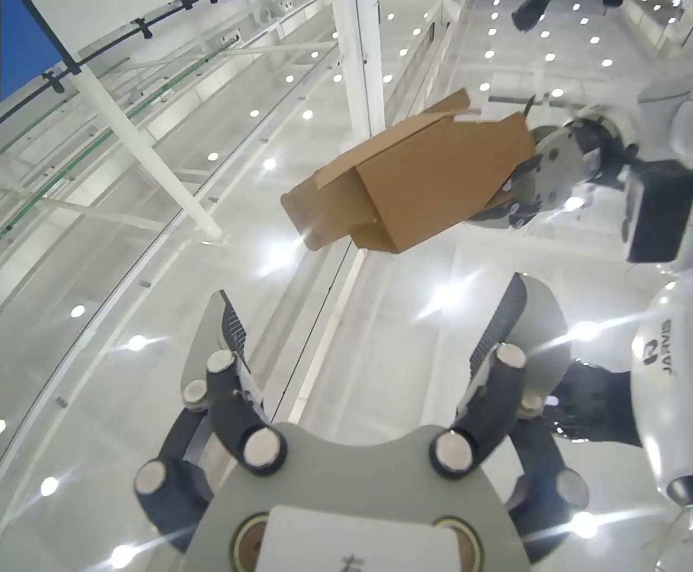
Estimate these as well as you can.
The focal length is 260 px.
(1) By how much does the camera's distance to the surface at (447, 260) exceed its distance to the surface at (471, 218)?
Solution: 432.1 centimetres more distance.
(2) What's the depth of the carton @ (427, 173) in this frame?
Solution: 19.6 centimetres from the camera.
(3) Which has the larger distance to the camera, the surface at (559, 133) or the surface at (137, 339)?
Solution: Farther: the surface at (137, 339)
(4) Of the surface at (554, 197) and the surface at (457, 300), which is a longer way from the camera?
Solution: The more distant is the surface at (457, 300).
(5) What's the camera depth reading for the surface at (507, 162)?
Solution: Close to 20.7 centimetres.
